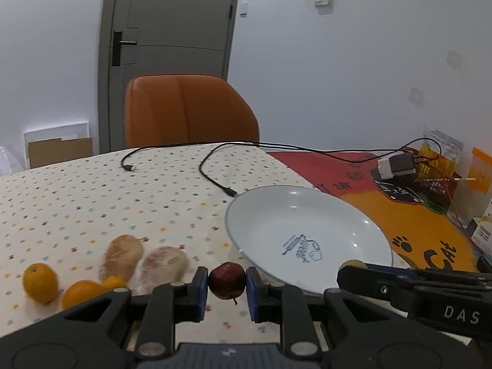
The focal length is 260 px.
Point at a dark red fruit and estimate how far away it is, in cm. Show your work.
Pixel: (226, 280)
Edge pixels: (211, 291), (244, 271)
Apparent span = sqrt((244 - 211)^2 + (291 - 271)^2) = 39 px
Actual span ≈ 2.1 cm
Depth = focal length * actual span / apparent span = 260 * 2.1 / 39 = 14.0 cm
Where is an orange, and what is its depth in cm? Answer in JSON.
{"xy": [40, 283], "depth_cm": 18.5}
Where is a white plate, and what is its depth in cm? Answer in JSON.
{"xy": [298, 234], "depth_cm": 33.3}
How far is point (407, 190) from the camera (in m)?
0.569
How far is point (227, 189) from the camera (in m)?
0.413
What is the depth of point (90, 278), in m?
0.235
